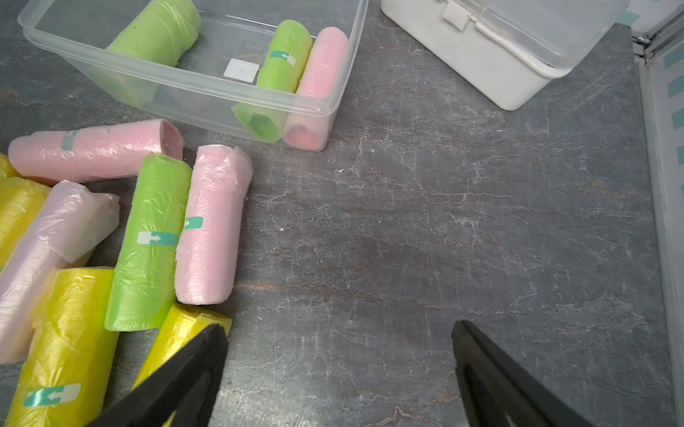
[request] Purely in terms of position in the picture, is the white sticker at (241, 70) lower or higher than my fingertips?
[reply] Higher.
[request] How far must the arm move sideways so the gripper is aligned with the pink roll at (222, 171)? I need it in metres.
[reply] Left 0.112 m.
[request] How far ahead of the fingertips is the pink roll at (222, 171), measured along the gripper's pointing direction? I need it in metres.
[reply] Approx. 0.156 m.
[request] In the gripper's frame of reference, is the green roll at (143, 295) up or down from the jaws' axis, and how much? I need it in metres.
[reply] Down 0.061 m.
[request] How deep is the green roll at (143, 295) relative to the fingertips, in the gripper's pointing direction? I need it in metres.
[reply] Approx. 0.081 m.
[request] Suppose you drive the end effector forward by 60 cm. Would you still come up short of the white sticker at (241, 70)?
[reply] No.
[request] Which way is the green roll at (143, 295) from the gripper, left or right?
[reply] Left.
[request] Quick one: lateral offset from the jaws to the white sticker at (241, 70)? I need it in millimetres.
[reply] Left 133 mm.
